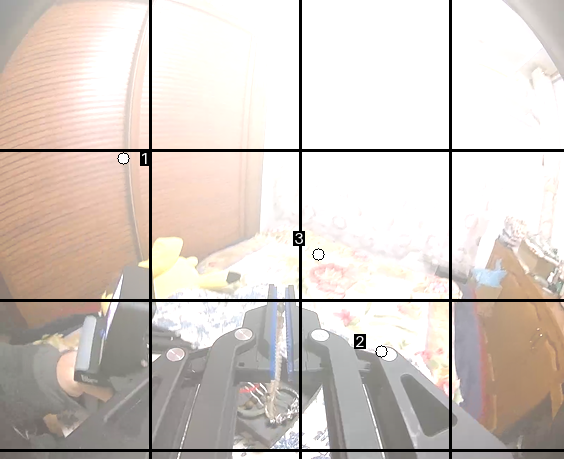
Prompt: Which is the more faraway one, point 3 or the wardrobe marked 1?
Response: Point 3

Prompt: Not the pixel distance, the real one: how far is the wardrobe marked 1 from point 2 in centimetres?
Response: About 98 cm

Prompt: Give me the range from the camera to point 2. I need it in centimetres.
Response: About 7 cm

